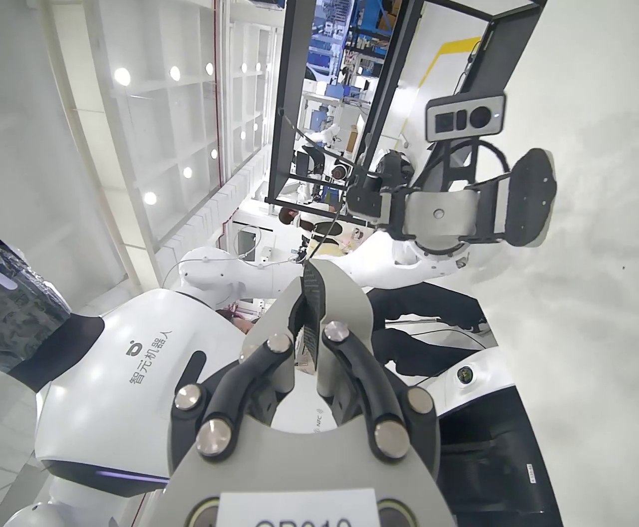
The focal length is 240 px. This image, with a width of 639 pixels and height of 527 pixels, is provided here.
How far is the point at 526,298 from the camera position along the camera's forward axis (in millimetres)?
271

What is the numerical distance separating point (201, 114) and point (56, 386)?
4232 millimetres

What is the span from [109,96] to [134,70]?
65.6 centimetres

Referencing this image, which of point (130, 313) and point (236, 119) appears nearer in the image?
point (130, 313)

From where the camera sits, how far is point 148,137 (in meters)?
2.796

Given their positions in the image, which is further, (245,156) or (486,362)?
(245,156)

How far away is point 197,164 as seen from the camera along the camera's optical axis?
147.80 inches

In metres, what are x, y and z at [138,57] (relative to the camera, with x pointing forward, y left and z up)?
(2.394, 1.873, 2.135)

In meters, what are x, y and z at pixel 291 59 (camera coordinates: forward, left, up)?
(0.736, 0.064, 0.625)

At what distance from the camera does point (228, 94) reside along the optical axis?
3.698m

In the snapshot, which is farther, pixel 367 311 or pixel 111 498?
pixel 111 498

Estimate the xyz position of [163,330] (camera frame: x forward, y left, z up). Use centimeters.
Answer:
(33.6, 21.1, -10.8)

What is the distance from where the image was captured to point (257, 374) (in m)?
0.073

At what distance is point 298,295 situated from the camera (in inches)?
4.36

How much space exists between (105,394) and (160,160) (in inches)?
140.09

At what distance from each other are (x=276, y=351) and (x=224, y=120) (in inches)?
181.06

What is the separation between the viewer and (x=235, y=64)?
370.4 cm

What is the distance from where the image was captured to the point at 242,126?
4453 mm

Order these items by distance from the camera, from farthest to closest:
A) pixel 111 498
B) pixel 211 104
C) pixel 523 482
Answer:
pixel 211 104, pixel 523 482, pixel 111 498

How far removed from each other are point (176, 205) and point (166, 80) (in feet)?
5.311

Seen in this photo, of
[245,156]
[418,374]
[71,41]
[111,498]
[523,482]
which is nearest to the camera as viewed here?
[111,498]

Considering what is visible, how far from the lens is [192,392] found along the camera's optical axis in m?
0.068

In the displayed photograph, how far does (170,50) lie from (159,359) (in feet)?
12.757
